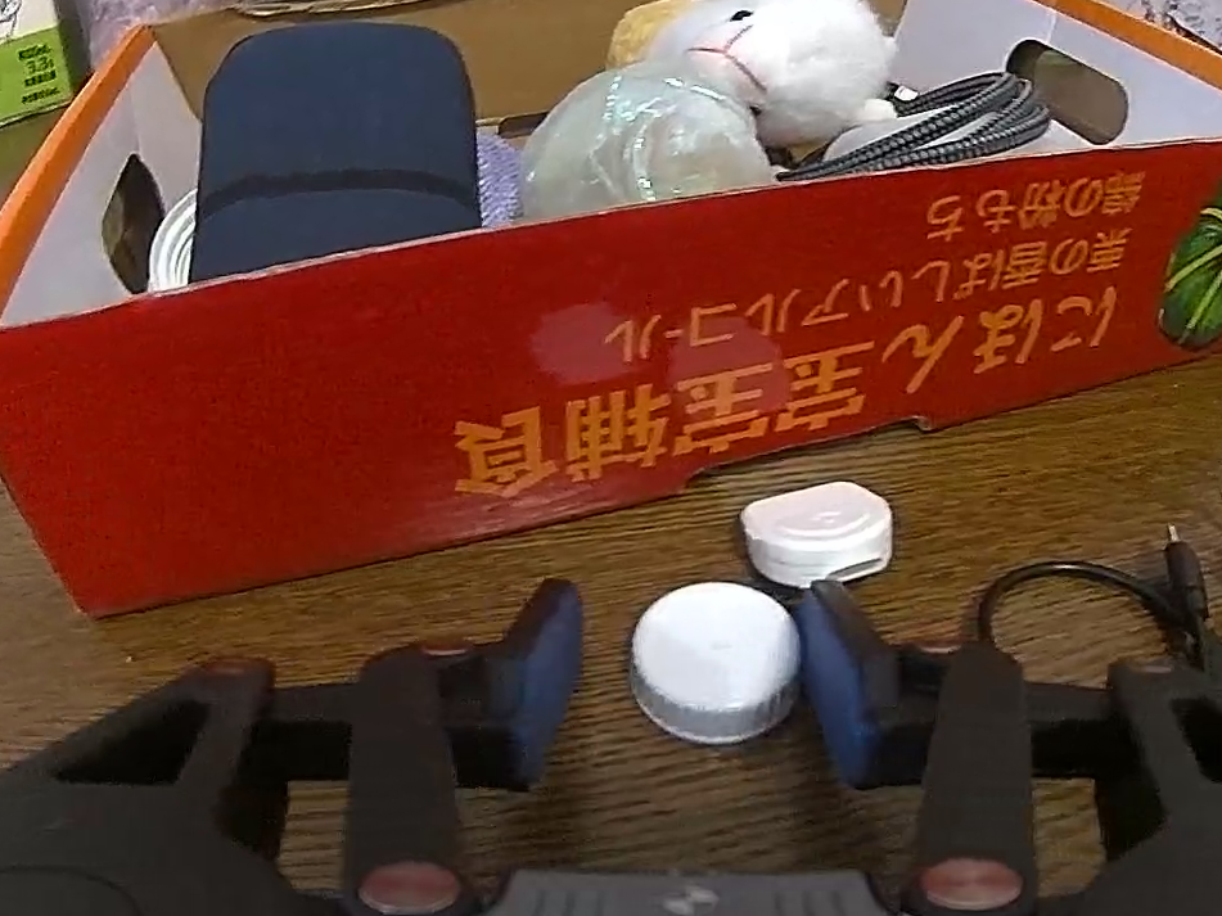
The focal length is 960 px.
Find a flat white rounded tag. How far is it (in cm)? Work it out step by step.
Pixel: (816, 529)
Endpoints: (746, 551), (893, 521)
Size in pixels = sqrt((893 - 746)**2 + (551 - 521)**2) = 150 px
Physical size ~ 2.8 cm
Distance from the camera = focal length * physical size / size in pixels = 960 * 2.8 / 150 = 17.9 cm
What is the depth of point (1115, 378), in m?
0.233
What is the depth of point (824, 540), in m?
0.172
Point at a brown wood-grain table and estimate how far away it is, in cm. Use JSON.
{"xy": [1090, 409], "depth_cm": 22.6}
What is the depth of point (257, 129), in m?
0.211
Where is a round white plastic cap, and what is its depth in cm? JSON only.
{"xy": [715, 662], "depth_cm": 15.3}
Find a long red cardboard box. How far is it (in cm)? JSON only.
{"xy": [572, 397], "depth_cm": 17.2}
